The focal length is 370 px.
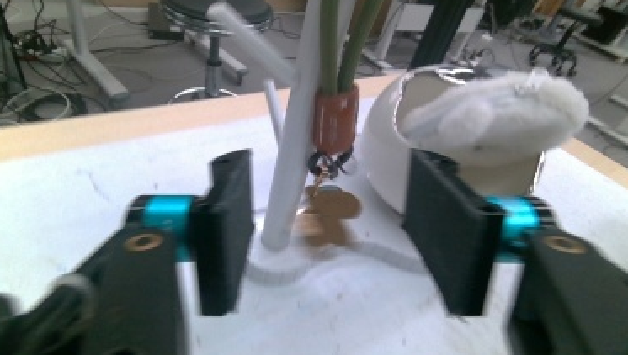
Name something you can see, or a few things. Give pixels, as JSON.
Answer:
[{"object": "hanging keychain", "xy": [329, 204]}]

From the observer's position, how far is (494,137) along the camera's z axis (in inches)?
8.99

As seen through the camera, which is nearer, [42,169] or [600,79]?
[42,169]

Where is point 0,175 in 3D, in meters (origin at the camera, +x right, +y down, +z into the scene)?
(-0.231, -0.001, 0.257)

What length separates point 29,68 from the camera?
145.3 centimetres

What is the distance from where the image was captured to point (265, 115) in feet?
1.314

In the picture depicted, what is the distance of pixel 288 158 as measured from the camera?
0.678 ft

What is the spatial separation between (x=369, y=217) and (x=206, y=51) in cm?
182.5

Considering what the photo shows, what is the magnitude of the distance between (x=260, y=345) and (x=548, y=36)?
13.380 feet

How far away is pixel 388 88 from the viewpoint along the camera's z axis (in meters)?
0.284

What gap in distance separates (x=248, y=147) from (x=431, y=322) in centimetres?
21.7

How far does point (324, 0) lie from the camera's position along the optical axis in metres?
0.148

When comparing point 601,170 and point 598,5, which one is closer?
point 601,170

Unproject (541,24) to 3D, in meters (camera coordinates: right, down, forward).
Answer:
(2.151, -1.456, 3.535)

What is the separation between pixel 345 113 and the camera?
7.11 inches

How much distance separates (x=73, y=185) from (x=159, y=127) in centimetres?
10.2

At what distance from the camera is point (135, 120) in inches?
13.59

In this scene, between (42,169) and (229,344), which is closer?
(229,344)
